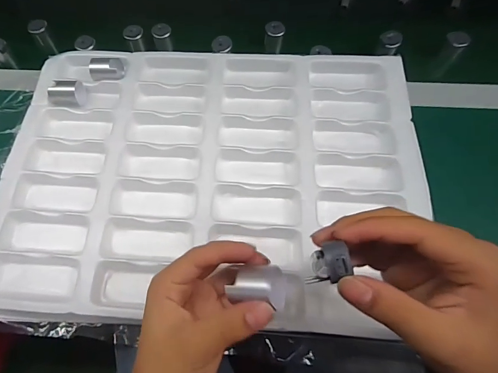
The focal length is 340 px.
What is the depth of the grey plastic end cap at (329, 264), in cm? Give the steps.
Endpoints: (343, 242), (305, 283)
True size ≈ 3.4 cm
Apparent size = √((343 − 305)² + (283 − 242)²) = 56 px
Depth = focal length × true size ÷ apparent size = 340 × 3.4 ÷ 56 = 20.6 cm
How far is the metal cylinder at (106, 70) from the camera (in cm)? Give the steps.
Endpoints: (89, 69), (124, 69)
True size ≈ 4.6 cm
Apparent size = 124 − 89 = 35 px
Depth = focal length × true size ÷ apparent size = 340 × 4.6 ÷ 35 = 44.7 cm
